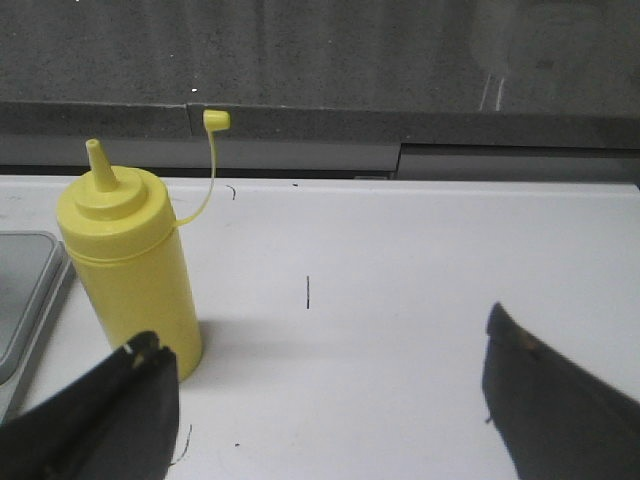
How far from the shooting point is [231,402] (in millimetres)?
364

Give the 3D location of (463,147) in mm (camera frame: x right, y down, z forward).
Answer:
(164, -91, 554)

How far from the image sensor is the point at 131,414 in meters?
0.09

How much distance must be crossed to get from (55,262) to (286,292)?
196 millimetres

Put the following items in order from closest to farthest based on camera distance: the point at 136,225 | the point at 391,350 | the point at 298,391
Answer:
the point at 136,225
the point at 298,391
the point at 391,350

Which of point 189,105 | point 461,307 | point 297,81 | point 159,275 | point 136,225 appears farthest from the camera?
point 297,81

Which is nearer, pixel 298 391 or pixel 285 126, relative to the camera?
pixel 298 391

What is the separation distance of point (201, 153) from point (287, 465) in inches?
13.47

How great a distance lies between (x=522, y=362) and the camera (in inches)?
3.70

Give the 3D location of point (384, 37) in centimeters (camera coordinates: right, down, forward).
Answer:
(8.7, -24.6, 63.9)

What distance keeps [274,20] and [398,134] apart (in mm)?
272

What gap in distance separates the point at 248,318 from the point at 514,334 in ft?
1.11

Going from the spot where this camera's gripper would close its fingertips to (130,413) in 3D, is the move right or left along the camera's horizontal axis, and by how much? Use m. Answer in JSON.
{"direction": "left", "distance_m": 0.038}

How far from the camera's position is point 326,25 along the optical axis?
66.0 cm

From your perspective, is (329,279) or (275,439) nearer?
(275,439)

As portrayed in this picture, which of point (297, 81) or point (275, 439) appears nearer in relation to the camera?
point (275, 439)

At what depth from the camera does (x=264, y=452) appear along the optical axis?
13.34 inches

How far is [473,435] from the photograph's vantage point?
0.35m

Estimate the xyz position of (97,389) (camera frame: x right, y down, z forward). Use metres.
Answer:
(-0.038, 0.028, 0.086)

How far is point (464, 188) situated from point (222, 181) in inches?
10.85

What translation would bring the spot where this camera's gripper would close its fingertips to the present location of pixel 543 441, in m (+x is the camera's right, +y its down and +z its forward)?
(0.037, 0.006, -0.029)

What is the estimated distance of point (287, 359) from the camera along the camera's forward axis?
0.39m

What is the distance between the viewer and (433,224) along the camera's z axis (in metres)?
0.52

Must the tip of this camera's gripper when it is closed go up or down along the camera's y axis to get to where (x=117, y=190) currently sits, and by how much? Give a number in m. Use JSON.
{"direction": "up", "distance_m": 0.053}

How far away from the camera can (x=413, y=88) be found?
0.54m

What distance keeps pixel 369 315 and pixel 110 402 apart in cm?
35.5

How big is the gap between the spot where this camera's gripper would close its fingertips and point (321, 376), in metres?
0.28
